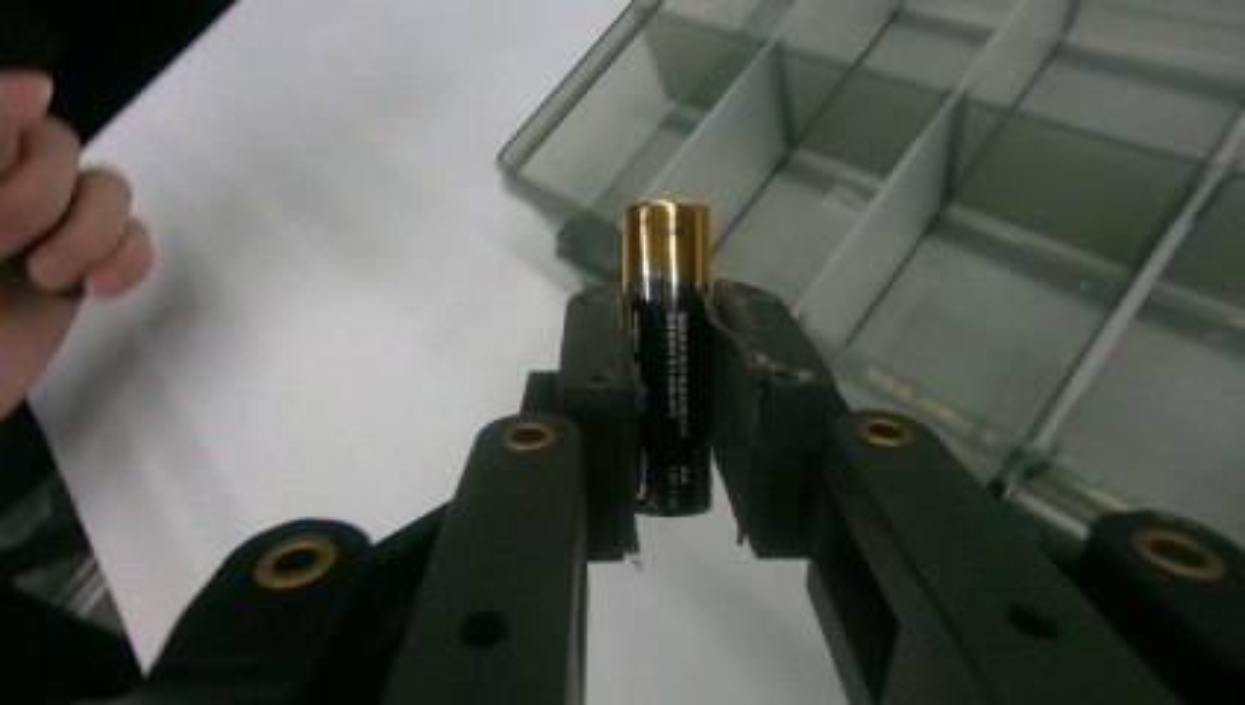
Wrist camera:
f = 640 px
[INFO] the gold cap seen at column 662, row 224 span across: 1.2 centimeters
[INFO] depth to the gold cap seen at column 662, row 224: 9.5 centimeters
